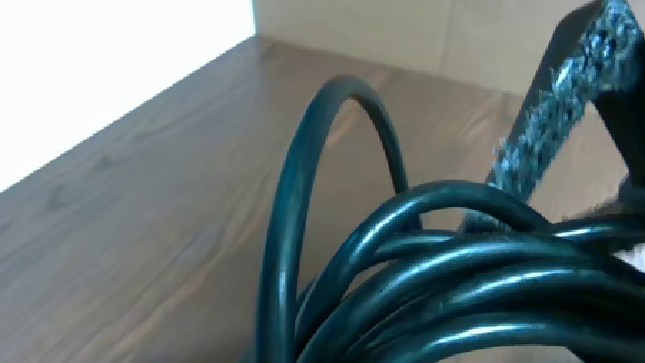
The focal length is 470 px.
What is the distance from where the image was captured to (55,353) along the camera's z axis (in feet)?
1.433

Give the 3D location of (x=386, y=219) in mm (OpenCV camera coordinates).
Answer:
(11, 7, 83)

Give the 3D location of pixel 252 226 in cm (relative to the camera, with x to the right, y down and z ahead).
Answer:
(-8.5, 5.5, 56.5)

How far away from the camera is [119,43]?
0.730 m

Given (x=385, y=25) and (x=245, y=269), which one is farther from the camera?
(x=385, y=25)

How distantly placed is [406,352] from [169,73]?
84.6cm

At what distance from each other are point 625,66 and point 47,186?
682 mm

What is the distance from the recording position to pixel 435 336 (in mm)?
69

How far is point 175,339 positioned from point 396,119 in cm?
47.1

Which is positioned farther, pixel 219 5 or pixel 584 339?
pixel 219 5

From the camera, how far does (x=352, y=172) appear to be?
0.644 meters

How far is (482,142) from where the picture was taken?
27.22 inches

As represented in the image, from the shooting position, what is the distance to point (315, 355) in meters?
0.071

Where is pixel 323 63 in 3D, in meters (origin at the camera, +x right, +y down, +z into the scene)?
(0.003, -0.222, 0.895)

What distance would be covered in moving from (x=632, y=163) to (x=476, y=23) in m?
0.691

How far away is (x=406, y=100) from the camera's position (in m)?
0.787

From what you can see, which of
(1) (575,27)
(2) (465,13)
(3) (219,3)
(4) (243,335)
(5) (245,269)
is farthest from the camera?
(3) (219,3)

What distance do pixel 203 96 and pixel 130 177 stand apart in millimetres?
226

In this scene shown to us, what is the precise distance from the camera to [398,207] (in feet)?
0.276

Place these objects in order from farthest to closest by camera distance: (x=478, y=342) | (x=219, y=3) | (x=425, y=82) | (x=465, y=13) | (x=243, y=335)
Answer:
(x=219, y=3) → (x=425, y=82) → (x=465, y=13) → (x=243, y=335) → (x=478, y=342)

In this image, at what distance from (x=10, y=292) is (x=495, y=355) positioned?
1.675ft

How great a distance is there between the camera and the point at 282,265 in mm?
67

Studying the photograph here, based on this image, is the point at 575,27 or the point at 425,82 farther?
the point at 425,82
